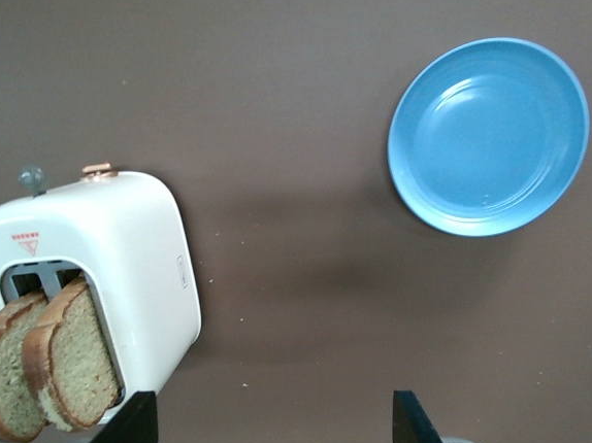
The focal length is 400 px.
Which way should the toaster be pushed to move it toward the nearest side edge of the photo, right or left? left
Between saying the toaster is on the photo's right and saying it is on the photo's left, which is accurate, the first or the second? the second
